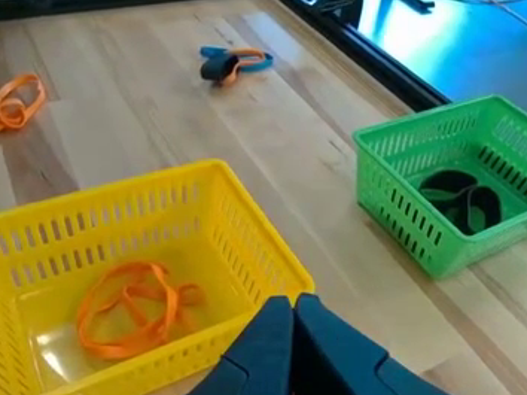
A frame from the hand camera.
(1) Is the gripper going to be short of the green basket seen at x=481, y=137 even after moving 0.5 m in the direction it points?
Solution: nope
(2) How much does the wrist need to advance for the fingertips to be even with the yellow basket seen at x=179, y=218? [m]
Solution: Around 0.193 m forward.
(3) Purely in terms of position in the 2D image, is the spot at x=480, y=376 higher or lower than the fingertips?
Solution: In the 2D image, the spot at x=480, y=376 appears lower than the fingertips.
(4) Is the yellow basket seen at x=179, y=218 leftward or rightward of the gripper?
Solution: The answer is left.
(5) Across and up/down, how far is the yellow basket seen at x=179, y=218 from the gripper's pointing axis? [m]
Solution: The gripper should go 0.056 m left and 0.043 m down.
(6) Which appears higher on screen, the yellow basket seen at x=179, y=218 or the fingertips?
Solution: The yellow basket seen at x=179, y=218 is higher in the shot.
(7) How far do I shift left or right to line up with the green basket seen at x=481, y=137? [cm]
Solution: That's 18.1 cm right.
